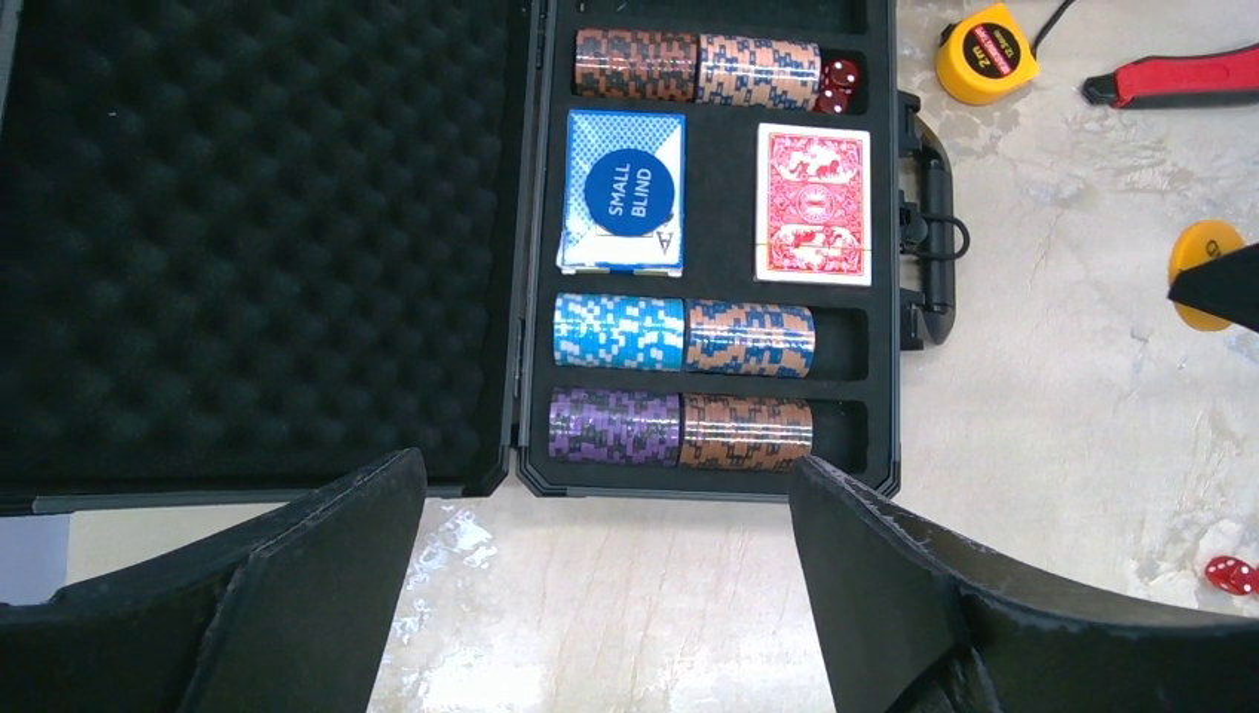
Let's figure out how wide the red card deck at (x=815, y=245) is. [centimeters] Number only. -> 6.4
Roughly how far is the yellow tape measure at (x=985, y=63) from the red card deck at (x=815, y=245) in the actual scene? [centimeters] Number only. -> 19.8
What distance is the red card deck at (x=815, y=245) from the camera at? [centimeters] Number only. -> 35.6
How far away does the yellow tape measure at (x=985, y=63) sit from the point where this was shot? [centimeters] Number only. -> 42.1
